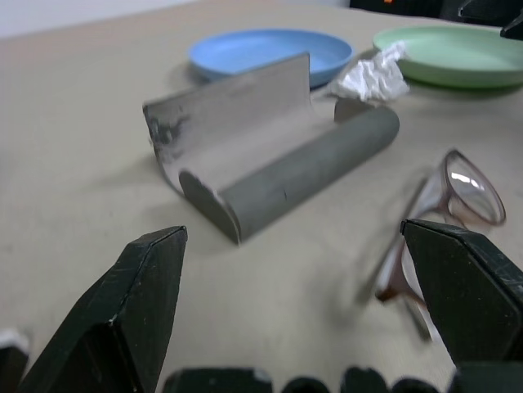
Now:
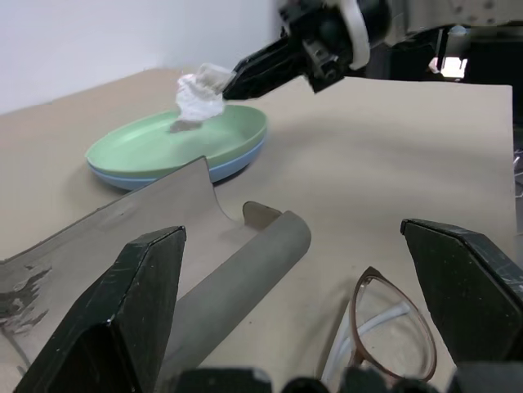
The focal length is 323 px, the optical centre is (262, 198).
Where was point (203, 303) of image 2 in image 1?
[319, 151]
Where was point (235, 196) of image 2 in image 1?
[321, 101]
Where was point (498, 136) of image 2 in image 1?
out of view
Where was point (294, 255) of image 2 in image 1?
[383, 140]
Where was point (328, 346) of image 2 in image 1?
[412, 202]
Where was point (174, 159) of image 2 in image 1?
hidden
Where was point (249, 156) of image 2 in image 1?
[334, 70]
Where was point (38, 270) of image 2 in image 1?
[186, 114]
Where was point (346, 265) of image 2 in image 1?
[426, 156]
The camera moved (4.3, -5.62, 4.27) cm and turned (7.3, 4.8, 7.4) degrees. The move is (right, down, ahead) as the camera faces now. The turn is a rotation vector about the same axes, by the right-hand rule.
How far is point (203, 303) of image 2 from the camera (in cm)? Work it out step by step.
Same point in image 1: (319, 151)
Lens distortion: small
Without the rotation = (319, 151) rotated by (-7.3, -4.8, -7.4) degrees = (287, 188)
Parallax in y = 188 − 303 = -115 px
Pixels from centre = 188 − 198 = -10 px
Depth = (focal length × move down − pixels from centre × move ahead) ÷ parallax = (323 × (-5.62) − (-10) × 4.27) ÷ (-115) = (-1815.26 − (-42.7)) ÷ (-115) = -1772.56 ÷ (-115) = 15.4 cm
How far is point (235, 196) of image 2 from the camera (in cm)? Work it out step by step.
Same point in image 1: (321, 101)
Lens distortion: small
Without the rotation = (321, 101) rotated by (-7.3, -4.8, -7.4) degrees = (282, 140)
Parallax in y = 140 − 196 = -56 px
Pixels from centre = 140 − 198 = -58 px
Depth = (focal length × move down − pixels from centre × move ahead) ÷ parallax = (323 × (-5.62) − (-58) × 4.27) ÷ (-56) = (-1815.26 − (-247.66)) ÷ (-56) = -1567.6 ÷ (-56) = 28.0 cm
